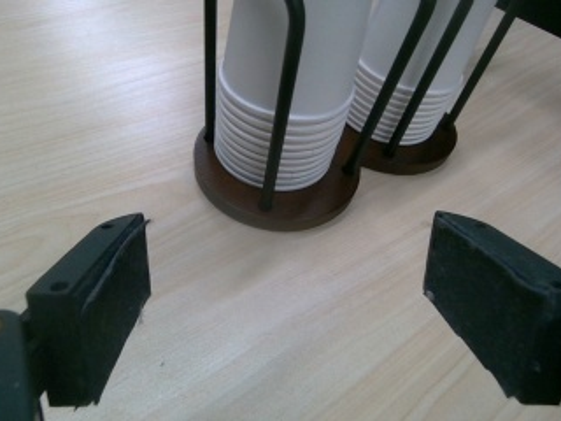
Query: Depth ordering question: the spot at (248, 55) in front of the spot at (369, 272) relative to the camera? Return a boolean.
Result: True
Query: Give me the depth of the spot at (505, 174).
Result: 291 millimetres.
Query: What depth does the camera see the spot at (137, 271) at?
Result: 89 millimetres.
